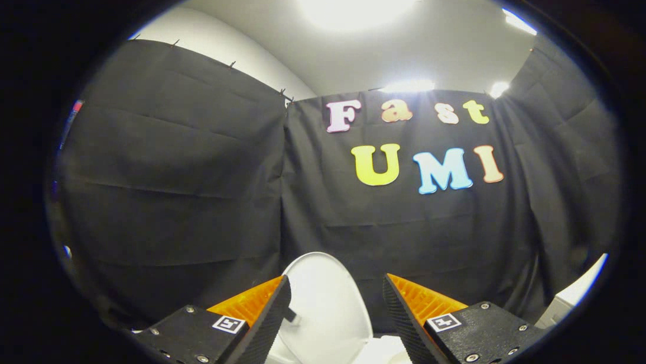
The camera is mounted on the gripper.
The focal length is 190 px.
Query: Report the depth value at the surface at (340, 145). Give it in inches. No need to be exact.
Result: 54 inches
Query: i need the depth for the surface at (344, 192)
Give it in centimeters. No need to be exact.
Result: 123 centimeters
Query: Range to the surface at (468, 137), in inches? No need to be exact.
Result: 42 inches
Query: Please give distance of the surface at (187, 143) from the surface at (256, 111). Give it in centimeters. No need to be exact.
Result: 63 centimeters
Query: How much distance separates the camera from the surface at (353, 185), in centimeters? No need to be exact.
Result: 123 centimeters
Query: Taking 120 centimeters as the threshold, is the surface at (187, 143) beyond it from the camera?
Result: no
